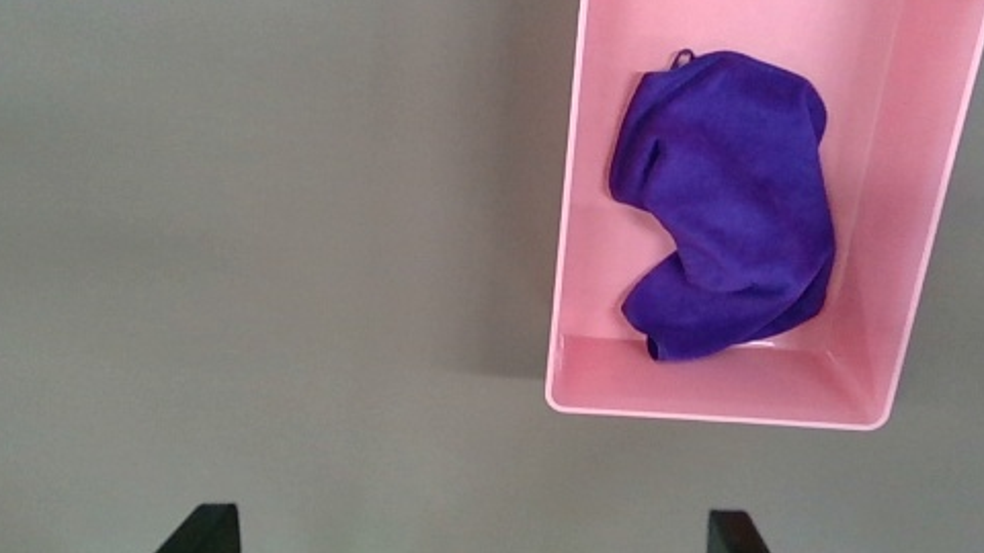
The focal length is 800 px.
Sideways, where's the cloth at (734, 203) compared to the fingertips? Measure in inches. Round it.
I'd say 6 inches to the right.
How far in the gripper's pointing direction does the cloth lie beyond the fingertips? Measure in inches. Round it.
Around 16 inches forward.
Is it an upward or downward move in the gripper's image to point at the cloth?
Up.
